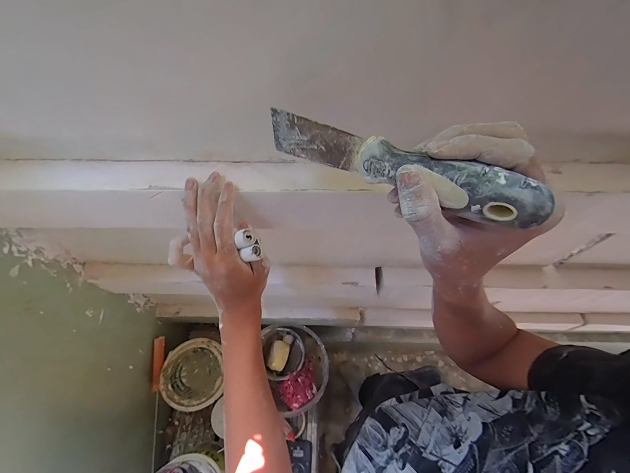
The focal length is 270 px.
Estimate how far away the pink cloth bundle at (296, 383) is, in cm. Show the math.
Edges: (281, 398), (313, 371)
Real size parallel to the image plane ≈ 12.4 cm
Size in pixels = √((313 - 281)² + (398 - 371)²) = 42 px
Distance = focal length × real size / size in pixels = 270 × 12.4 / 42 = 79.7 cm
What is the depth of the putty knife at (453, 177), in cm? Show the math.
Edges: (274, 138), (553, 211)
Real size parallel to the image plane ≈ 19.3 cm
Size in pixels = √((553 - 274)² + (211 - 138)²) = 288 px
Distance = focal length × real size / size in pixels = 270 × 19.3 / 288 = 18.1 cm
